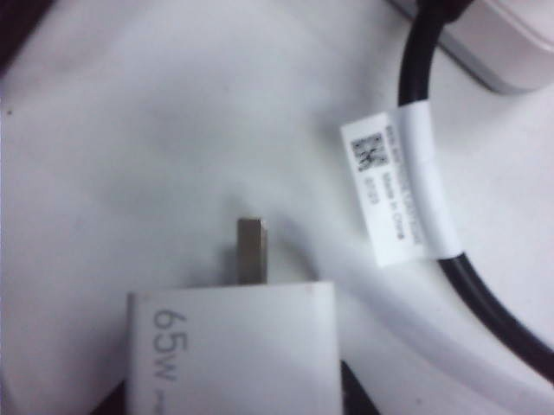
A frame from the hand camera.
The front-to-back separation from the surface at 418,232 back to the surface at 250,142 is 0.026 m.
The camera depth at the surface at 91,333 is 0.109 m.
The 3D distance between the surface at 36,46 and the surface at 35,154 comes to 0.035 m.
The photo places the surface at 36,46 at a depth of 0.123 m.
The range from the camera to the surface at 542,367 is 0.090 m.
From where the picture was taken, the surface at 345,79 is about 0.114 m away.
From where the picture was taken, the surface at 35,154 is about 0.119 m away.
